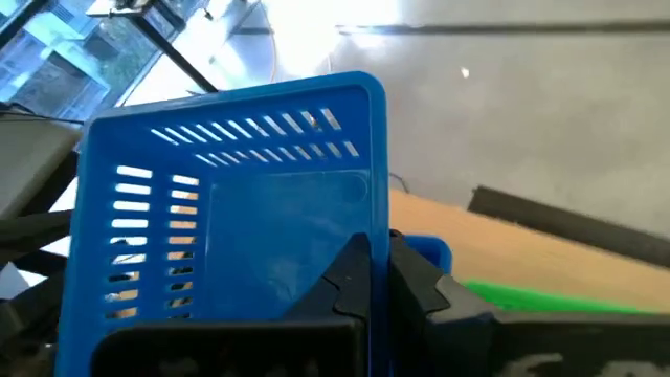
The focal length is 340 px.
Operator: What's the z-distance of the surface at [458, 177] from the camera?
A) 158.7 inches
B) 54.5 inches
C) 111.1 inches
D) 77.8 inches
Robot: B
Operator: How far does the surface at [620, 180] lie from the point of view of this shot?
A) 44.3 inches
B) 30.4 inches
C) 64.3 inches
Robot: A
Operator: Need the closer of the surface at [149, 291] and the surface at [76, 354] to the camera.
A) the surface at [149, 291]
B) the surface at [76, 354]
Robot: B
